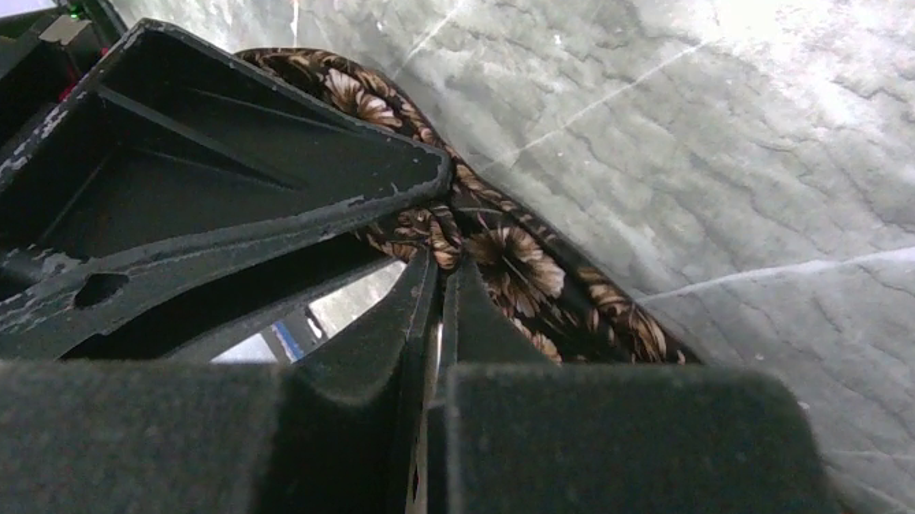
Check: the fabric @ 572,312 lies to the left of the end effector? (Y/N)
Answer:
N.
